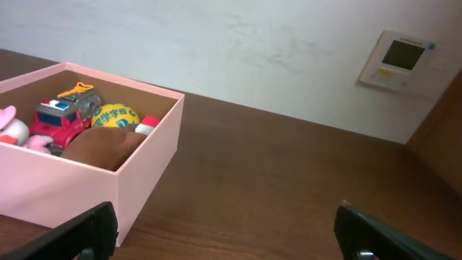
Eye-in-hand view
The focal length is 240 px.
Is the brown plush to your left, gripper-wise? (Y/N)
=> Y
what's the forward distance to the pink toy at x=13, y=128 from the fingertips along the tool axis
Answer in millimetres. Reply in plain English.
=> Moving straight along its axis, the tool tip reaches the level of the pink toy at x=13, y=128 after 140 mm.
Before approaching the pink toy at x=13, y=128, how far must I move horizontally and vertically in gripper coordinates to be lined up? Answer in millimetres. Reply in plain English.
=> Aligning the claw with the pink toy at x=13, y=128 in the gripper's frame takes 218 mm to the left and 26 mm down.
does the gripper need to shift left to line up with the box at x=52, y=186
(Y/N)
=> Y
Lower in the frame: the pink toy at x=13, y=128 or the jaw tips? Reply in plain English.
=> The jaw tips are lower in the frame.
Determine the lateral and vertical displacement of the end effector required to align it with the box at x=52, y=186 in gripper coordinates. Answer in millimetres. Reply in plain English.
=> The sideways and vertical offset from the gripper's axis to the box at x=52, y=186 is 155 mm to the left and 59 mm down.
